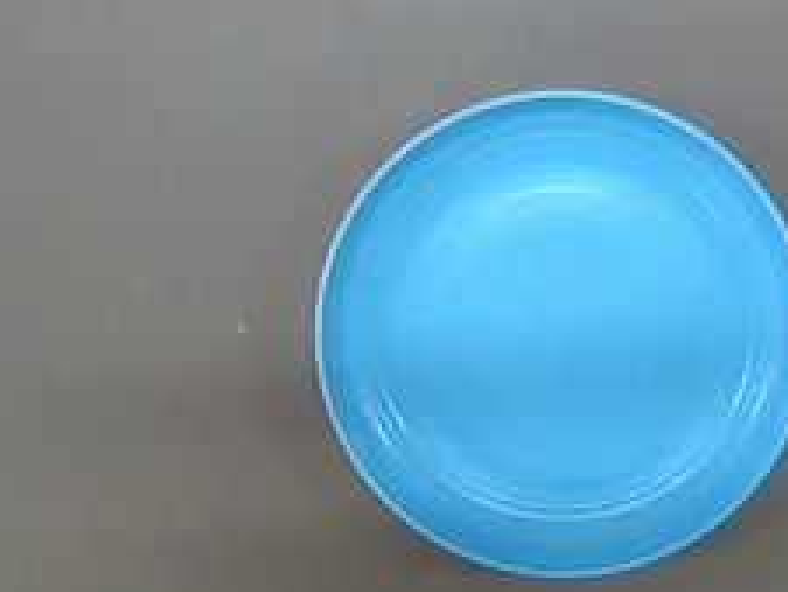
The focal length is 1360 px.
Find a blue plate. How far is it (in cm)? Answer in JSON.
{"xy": [565, 292], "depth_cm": 55.5}
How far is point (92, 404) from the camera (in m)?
0.572
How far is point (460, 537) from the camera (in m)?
0.556
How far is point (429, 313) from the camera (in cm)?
55.6
